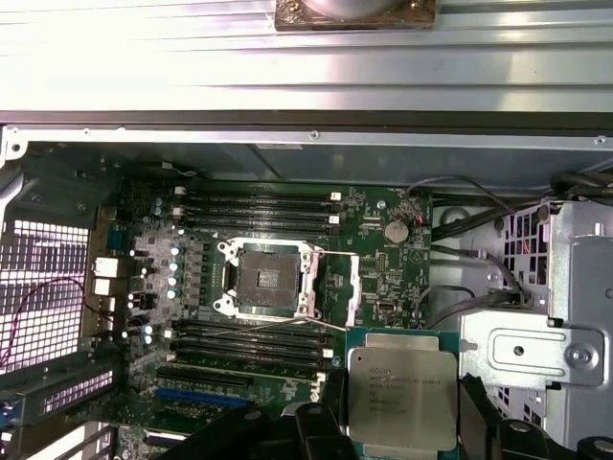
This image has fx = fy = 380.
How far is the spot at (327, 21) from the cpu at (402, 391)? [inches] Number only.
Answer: 13.8
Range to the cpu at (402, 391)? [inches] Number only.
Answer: 5.5
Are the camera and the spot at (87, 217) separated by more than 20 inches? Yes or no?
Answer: no
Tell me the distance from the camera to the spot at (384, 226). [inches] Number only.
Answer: 13.0
